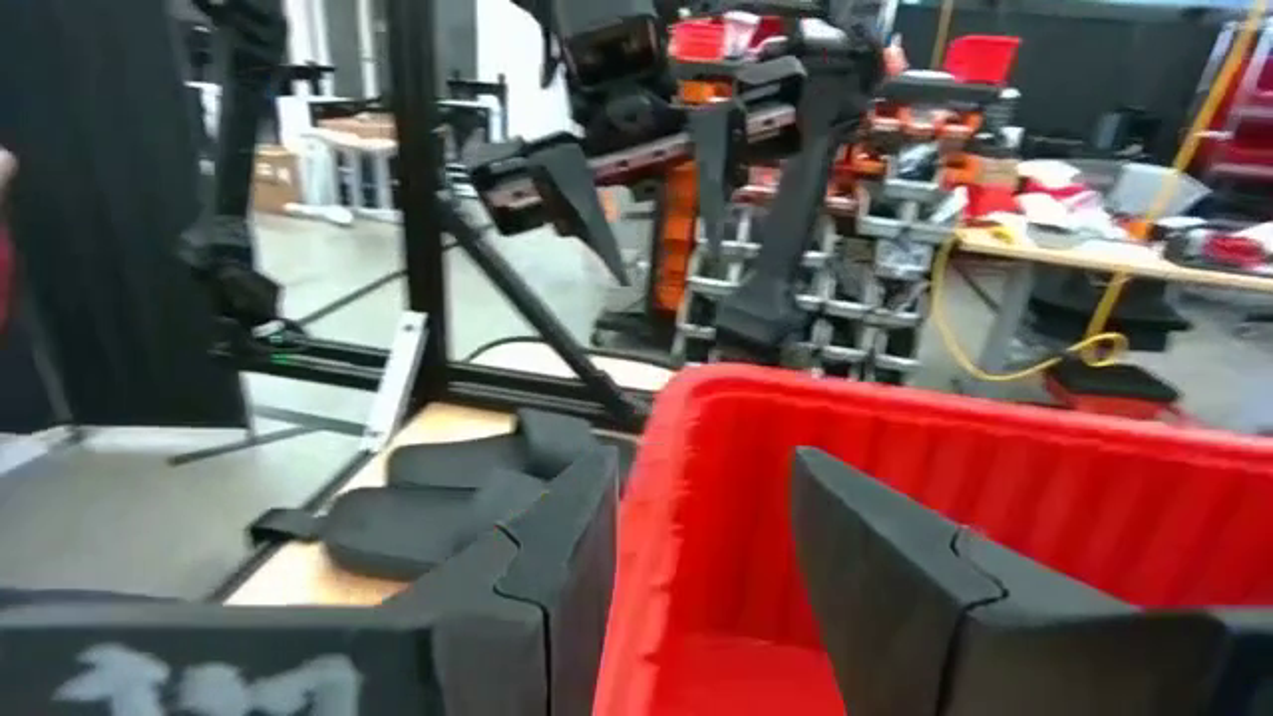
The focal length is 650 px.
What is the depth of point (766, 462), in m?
0.39
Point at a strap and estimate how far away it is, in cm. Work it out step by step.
Position in the image: (285, 526)
Edge pixels: (248, 528), (320, 522)
Size in pixels = sqrt((320 - 248)^2 + (528 - 522)^2) = 72 px
Physical size ≈ 5.5 cm
Distance from the camera = focal length * physical size / size in pixels = 650 * 5.5 / 72 = 49.7 cm
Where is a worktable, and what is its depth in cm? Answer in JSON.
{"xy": [299, 577], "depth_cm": 48.1}
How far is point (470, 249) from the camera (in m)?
0.65
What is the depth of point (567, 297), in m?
3.30
